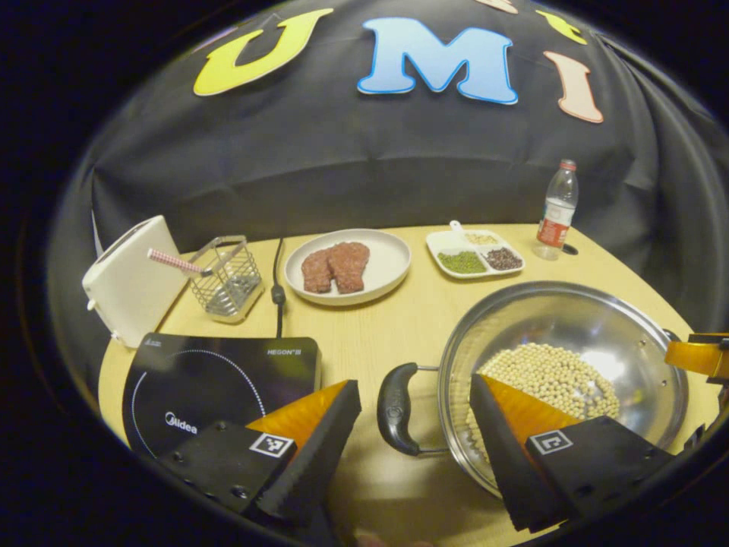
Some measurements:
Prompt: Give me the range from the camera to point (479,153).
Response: about 389 mm

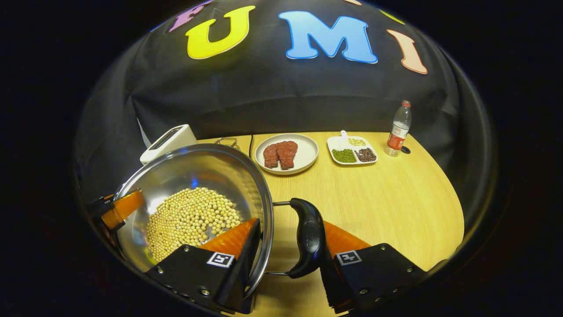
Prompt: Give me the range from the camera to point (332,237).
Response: about 90 mm

